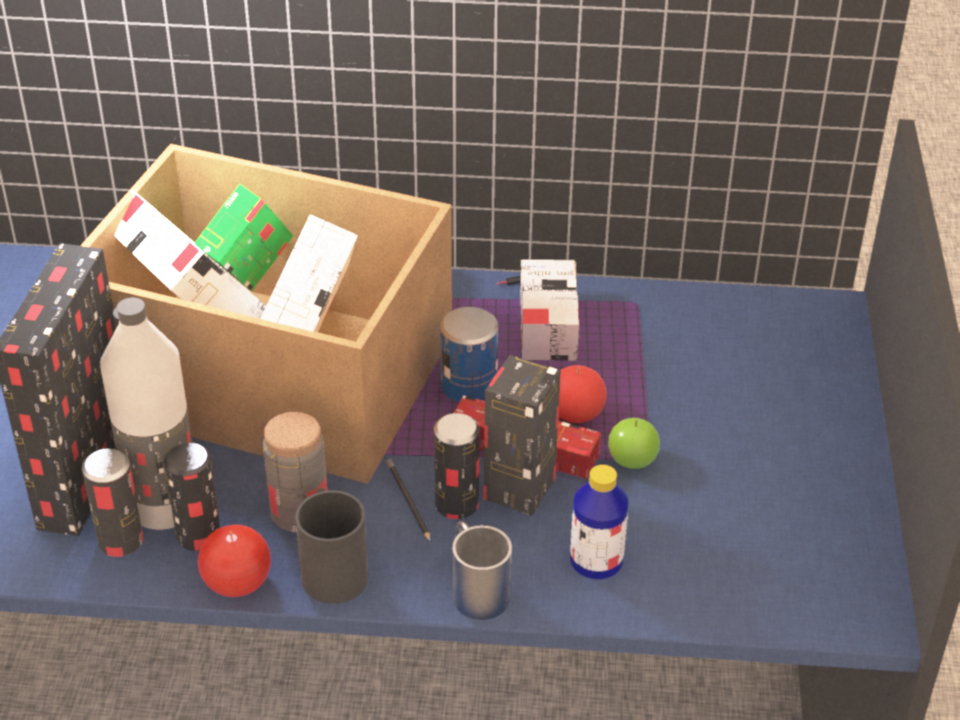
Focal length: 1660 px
Q: What's the distance from my viewpoint to the box @ (x=311, y=276)? (in feet)
A: 6.6 feet
Q: What's the distance from my viewpoint to the surface at (x=166, y=62)? (in feet)
A: 7.9 feet
Q: What's the distance from my viewpoint to the surface at (x=170, y=193)? (in feet)
A: 7.3 feet
Q: What's the distance from my viewpoint to the mug @ (x=336, y=558)? (in feet)
A: 6.1 feet
